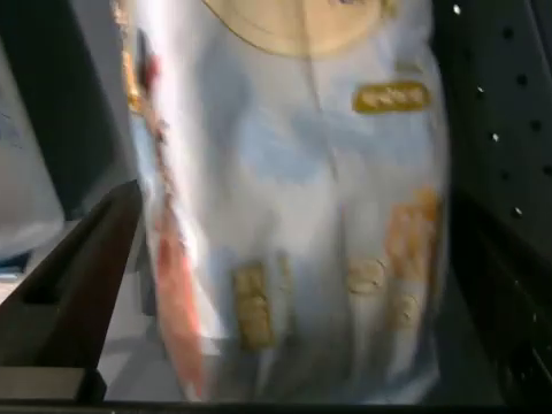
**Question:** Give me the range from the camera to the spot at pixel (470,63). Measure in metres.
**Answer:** It's 0.216 m away.

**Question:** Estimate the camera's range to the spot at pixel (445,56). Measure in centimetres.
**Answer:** Approximately 22.2 cm.

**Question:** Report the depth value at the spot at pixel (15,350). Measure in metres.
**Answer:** I'd estimate 0.065 m.

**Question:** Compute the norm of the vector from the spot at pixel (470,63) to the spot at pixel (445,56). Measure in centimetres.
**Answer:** About 1.4 cm, straight-line.

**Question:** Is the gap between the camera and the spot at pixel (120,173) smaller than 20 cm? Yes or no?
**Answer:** Yes

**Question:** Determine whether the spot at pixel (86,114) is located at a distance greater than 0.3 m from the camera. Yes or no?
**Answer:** No

